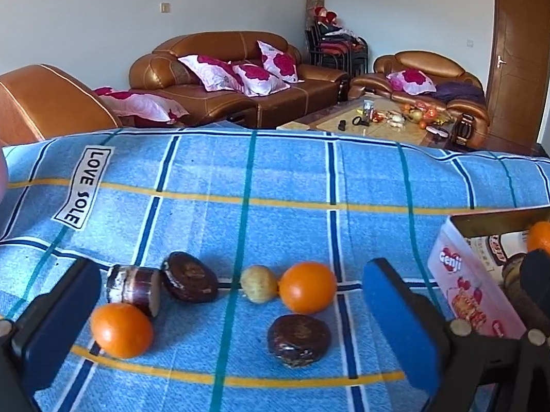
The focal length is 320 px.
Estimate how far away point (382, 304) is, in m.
0.089
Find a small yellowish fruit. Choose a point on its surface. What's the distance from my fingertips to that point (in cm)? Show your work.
Where the fingertips would meet: at (229, 253), depth: about 13.1 cm
Small yellowish fruit: at (258, 284), depth: about 19.6 cm
Forward = object depth - fingertip depth = 19.6 - 13.1 = 6.5 cm
Right of the fingertips: about 1.9 cm
Down from the fingertips: about 3.9 cm
Straight-line distance = sqrt(forward^2 + right^2 + down^2) = sqrt(6.5^2 + 1.9^2 + 3.9^2) = 7.8 cm
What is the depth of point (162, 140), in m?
0.318
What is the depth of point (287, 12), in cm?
359.7
